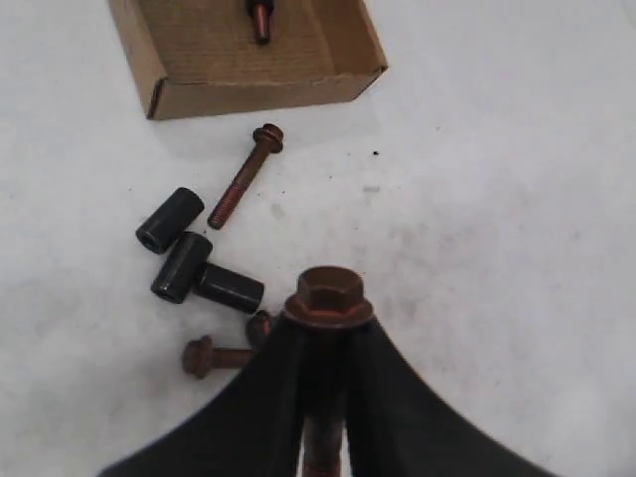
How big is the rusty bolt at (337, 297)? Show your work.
Real size ≈ 1.7 cm
Endpoints: (290, 297), (364, 297)
Size in pixels = 364 − 290 = 74 px
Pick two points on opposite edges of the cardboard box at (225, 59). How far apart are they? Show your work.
Real size ≈ 14.6 cm
Endpoints: (128, 59), (385, 59)
Size in pixels = 385 − 128 = 257 px
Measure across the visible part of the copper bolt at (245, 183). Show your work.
Real size ≈ 6.5 cm
Endpoints: (223, 226), (275, 126)
Size in pixels = √((275 − 223)² + (226 − 126)²) = 113 px
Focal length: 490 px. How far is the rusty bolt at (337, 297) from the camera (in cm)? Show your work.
Depth = focal length × real size ÷ size in pixels = 490 × 1.7 ÷ 74 = 11.3 cm
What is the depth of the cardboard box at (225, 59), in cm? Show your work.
Depth = focal length × real size ÷ size in pixels = 490 × 14.6 ÷ 257 = 27.8 cm
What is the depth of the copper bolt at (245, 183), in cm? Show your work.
Depth = focal length × real size ÷ size in pixels = 490 × 6.5 ÷ 113 = 28.2 cm
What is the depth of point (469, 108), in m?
0.38
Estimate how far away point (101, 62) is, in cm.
26.5
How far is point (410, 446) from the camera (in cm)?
6.5
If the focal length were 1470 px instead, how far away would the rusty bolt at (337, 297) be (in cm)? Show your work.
Depth = focal length × real size ÷ size in pixels = 1470 × 1.7 ÷ 74 = 33.8 cm
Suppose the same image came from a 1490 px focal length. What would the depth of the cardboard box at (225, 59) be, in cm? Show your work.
Depth = focal length × real size ÷ size in pixels = 1490 × 14.6 ÷ 257 = 84.6 cm
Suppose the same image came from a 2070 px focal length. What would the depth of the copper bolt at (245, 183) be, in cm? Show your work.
Depth = focal length × real size ÷ size in pixels = 2070 × 6.5 ÷ 113 = 119.1 cm
